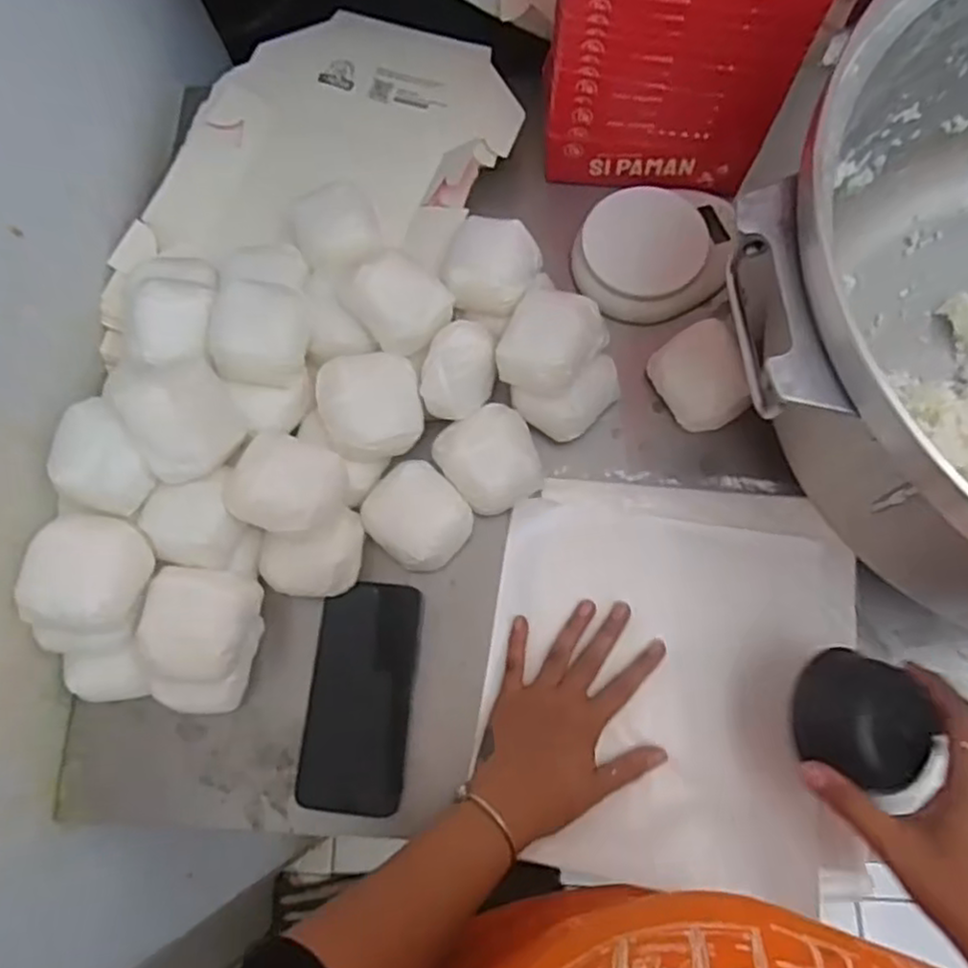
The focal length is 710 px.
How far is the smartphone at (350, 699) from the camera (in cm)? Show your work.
Opposite edges: (374, 583), (344, 815)
True span parallel to the image plane ≈ 18.3 cm
Apparent span = √((374 − 344)² + (815 − 583)²) = 234 px
Depth = focal length × true span / apparent span = 710 × 18.3 / 234 = 55.5 cm
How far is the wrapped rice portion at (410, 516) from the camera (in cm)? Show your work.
Opposite edges: (380, 480), (456, 555)
True span parallel to the image plane ≈ 8.5 cm
Apparent span = √((456 − 380)² + (555 − 480)²) = 107 px
Depth = focal length × true span / apparent span = 710 × 8.5 / 107 = 56.4 cm
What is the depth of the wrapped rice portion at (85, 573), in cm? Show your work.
Opposite edges: (19, 573), (152, 573)
True span parallel to the image plane ≈ 9.4 cm
Apparent span = 152 − 19 = 133 px
Depth = focal length × true span / apparent span = 710 × 9.4 / 133 = 50.2 cm
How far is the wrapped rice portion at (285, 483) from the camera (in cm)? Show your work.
Opposite edges: (224, 486), (348, 486)
True span parallel to the image plane ≈ 9.6 cm
Apparent span = 348 − 224 = 124 px
Depth = focal length × true span / apparent span = 710 × 9.6 / 124 = 55.0 cm
